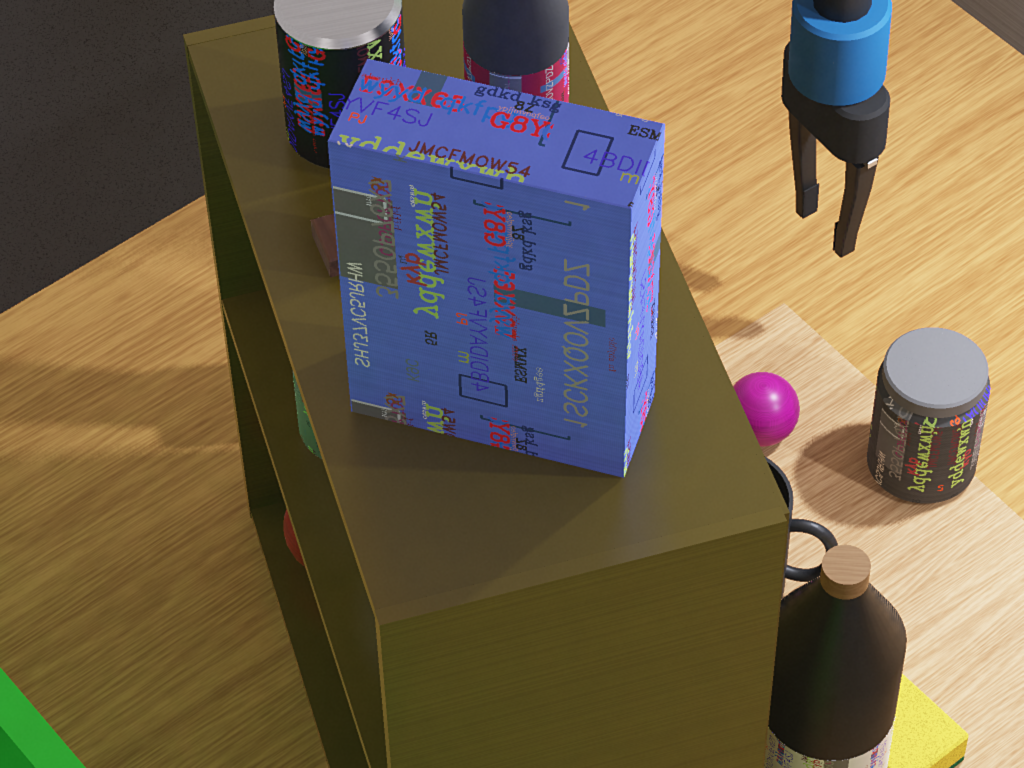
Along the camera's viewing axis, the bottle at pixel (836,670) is 1.86 metres out.
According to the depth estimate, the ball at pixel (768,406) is 2.24 metres from the camera.
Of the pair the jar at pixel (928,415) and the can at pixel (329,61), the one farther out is the jar.
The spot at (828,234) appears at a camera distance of 2.42 metres.
